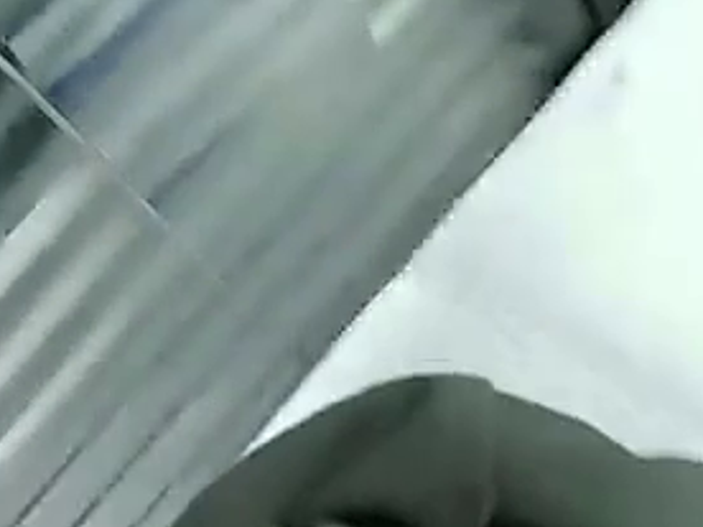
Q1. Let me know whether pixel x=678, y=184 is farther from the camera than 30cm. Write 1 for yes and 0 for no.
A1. 1

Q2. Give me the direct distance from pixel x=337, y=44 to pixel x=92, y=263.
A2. around 12.4cm

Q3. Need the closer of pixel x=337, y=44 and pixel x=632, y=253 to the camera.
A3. pixel x=632, y=253

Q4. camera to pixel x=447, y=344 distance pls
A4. around 38.8cm

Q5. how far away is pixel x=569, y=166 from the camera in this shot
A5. around 40.7cm

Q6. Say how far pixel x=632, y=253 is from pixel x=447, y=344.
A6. around 6.8cm

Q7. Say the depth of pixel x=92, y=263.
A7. around 44.5cm

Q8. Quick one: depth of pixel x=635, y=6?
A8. around 43.6cm

